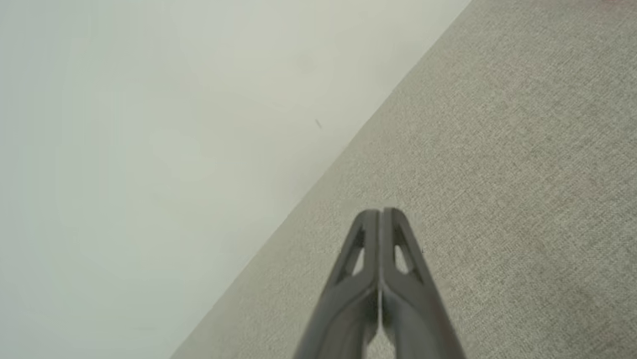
Looking through the camera, the point at (x=126, y=324) is about 88.6 centimeters away.
The point at (x=190, y=116) has a depth from the camera of 65.1 centimeters.
The photo places the point at (x=241, y=193) at a depth of 71.4 centimeters.
The depth of the point at (x=115, y=4) is 58.3 centimeters.
Measured from the camera, the point at (x=229, y=22) is 57.8 centimeters away.
